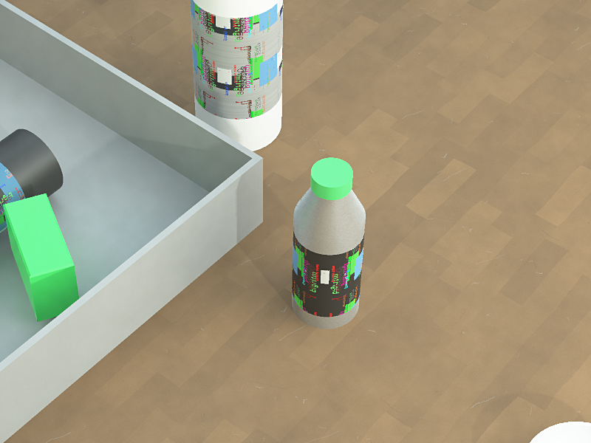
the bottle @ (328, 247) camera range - 104cm
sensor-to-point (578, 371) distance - 108cm
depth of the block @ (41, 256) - 108cm
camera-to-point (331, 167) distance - 102cm
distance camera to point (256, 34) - 114cm
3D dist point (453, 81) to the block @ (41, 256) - 44cm
